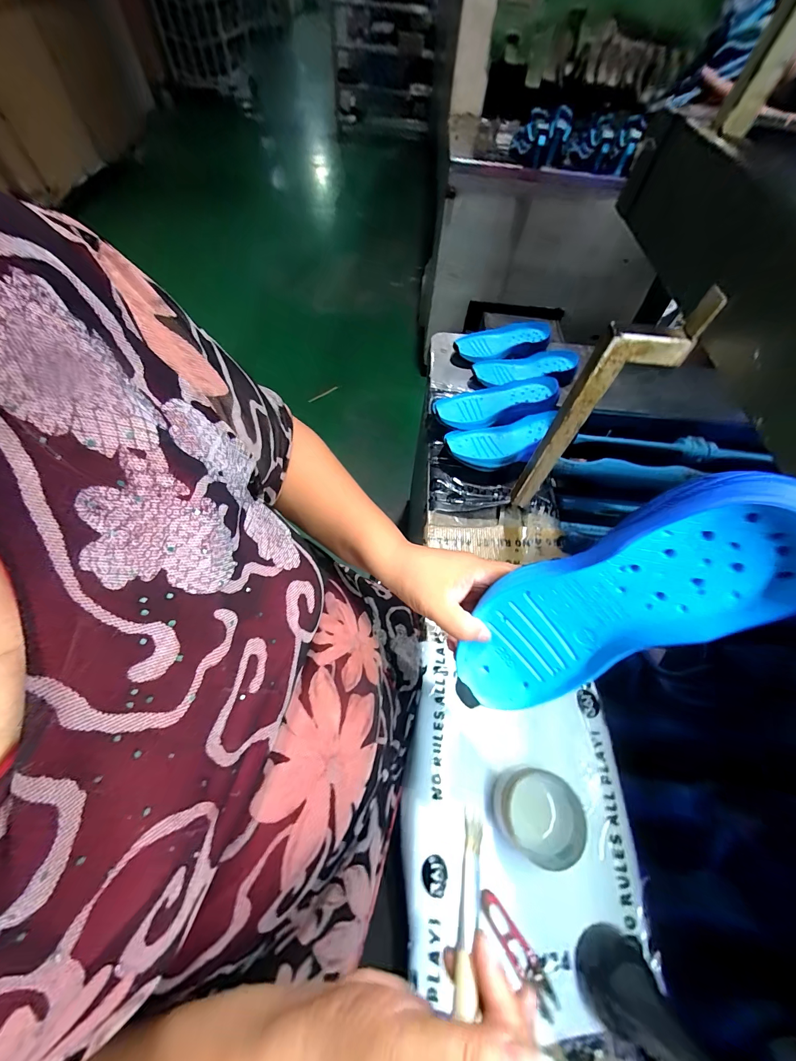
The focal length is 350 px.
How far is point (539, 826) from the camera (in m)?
0.35
